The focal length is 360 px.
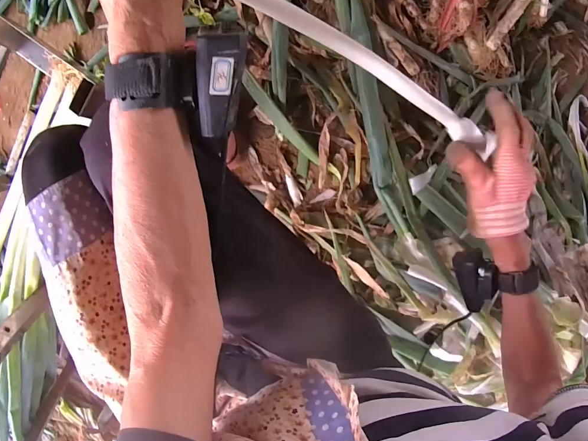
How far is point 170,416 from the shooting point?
19.6cm

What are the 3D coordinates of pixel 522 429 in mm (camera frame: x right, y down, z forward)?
(149, 154, 184)

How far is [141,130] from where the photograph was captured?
0.692ft

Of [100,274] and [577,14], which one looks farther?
[577,14]

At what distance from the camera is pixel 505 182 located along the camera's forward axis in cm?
29.4

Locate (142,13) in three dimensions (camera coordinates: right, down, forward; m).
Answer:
(-0.102, -0.123, 0.185)

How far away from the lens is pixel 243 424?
0.814 feet

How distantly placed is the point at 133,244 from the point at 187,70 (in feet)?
0.39

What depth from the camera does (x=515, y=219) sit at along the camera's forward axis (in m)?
0.31

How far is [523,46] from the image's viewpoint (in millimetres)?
650

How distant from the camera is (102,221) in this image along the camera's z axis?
0.29 m

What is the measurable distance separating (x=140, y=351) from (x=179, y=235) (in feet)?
0.29

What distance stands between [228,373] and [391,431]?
0.18 meters

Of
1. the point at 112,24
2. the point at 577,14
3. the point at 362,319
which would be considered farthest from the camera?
the point at 577,14

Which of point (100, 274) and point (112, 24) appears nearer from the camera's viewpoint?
point (112, 24)

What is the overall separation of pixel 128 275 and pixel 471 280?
0.32 m

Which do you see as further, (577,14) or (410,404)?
(577,14)

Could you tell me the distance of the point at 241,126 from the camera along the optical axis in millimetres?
651

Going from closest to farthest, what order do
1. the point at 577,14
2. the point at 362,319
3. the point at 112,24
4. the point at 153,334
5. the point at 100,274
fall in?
the point at 112,24, the point at 153,334, the point at 100,274, the point at 362,319, the point at 577,14

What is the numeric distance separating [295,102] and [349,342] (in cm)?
48.3

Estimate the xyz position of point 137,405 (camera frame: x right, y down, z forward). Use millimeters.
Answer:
(-103, 116, 192)

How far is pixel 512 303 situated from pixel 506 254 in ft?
0.20

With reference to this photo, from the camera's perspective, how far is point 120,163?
217 mm
